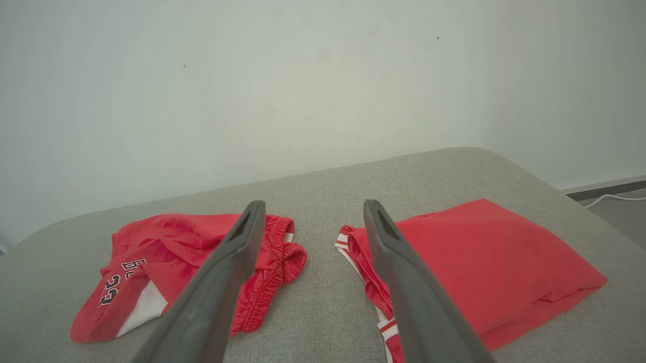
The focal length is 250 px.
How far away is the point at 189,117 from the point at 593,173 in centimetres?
116.2

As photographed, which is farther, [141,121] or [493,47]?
[141,121]

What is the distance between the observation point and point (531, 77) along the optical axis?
572mm

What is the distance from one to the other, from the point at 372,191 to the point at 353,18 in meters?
0.372

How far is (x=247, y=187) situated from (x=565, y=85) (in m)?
0.795

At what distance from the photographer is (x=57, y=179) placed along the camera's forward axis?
26.33 inches

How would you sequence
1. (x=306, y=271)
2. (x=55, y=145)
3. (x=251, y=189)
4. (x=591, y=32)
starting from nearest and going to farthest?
(x=306, y=271) < (x=251, y=189) < (x=591, y=32) < (x=55, y=145)

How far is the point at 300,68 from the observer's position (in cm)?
55.3

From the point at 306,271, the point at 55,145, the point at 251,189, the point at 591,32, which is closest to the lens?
the point at 306,271

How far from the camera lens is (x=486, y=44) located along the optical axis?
0.537 m

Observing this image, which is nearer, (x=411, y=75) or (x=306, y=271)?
(x=306, y=271)

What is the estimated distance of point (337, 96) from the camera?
1.915ft

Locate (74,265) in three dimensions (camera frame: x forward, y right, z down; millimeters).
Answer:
(362, -380, 132)

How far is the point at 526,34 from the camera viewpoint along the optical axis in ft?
1.727

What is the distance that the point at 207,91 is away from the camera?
1.869 ft

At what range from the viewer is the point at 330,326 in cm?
23.1

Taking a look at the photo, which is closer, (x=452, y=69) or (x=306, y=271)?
(x=306, y=271)

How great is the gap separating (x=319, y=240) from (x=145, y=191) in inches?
24.60

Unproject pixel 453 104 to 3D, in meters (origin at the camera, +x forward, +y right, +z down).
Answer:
(0.602, 0.322, -0.184)

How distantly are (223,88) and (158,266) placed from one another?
0.429 metres

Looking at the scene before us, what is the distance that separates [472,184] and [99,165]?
0.878 meters

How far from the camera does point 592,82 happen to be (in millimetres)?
577

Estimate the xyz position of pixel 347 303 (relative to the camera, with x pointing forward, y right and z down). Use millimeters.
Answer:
(246, 26, 124)
